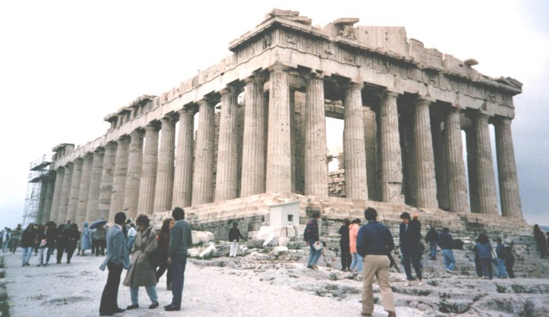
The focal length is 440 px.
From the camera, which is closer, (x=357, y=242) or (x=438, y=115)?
(x=357, y=242)

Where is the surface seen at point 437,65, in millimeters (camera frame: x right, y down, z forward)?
(10748, -6131, 29158)

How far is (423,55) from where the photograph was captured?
28.7 m

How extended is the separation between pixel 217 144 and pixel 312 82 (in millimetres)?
13319

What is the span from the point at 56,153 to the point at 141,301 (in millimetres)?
47366

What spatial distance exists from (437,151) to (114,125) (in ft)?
88.0

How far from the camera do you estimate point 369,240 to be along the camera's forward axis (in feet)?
23.0

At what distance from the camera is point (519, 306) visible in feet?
24.0

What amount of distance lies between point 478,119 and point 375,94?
8.55 metres

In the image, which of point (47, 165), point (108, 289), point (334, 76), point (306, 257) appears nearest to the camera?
point (108, 289)

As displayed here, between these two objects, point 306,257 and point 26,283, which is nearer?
point 26,283

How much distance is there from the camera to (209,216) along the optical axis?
23.4 metres

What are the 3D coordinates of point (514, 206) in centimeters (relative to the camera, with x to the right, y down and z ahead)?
(1627, 324, 2998)

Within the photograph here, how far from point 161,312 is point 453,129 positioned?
2629 cm

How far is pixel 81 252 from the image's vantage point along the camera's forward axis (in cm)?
1962

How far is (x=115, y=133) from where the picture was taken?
1483 inches

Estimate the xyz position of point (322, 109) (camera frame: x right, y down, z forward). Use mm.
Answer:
(2601, -2657, 23912)

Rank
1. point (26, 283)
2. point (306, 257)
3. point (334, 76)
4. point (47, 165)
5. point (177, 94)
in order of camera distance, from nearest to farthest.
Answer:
point (26, 283)
point (306, 257)
point (334, 76)
point (177, 94)
point (47, 165)

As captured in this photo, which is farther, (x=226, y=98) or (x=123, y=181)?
(x=123, y=181)

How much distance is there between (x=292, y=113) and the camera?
95.0 feet

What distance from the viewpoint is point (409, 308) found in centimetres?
761

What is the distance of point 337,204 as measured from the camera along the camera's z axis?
71.4 ft

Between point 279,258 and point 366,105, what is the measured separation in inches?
776
